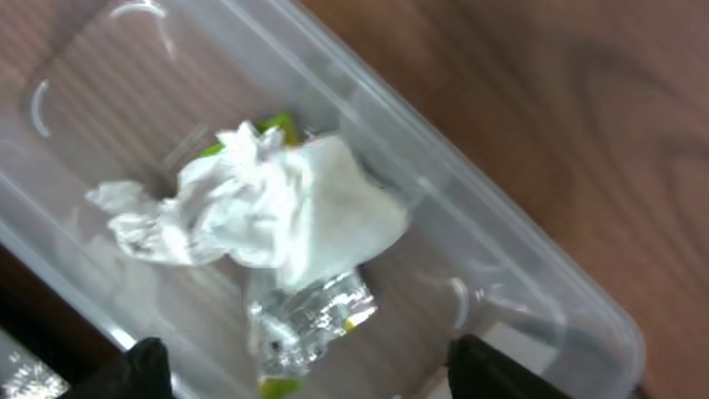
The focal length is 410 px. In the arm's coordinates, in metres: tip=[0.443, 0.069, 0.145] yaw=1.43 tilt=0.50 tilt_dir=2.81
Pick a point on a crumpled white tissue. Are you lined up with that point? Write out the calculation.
Crumpled white tissue: at (264, 212)
Where the gripper would land: (279, 284)
Error right in the picture ~ -0.008 m
Error up in the picture ~ 0.037 m
Picture right, in the arm's axes = (cos(yaw), sin(yaw)) = (cos(1.43), sin(1.43)) = (0.140, 0.990)
Picture up, in the arm's axes = (-sin(yaw), cos(yaw)) = (-0.990, 0.140)
Move = error right * picture right + error up * picture up = -0.008 * (0.140, 0.990) + 0.037 * (-0.990, 0.140) = (-0.038, -0.003) m
Target = tip + move = (0.443, 0.069) + (-0.038, -0.003) = (0.405, 0.066) m
Length of the move = sqrt((-0.038)**2 + (-0.003)**2) = 0.038 m
Lined up (within 0.02 m)? 0.038 >= 0.02, so no
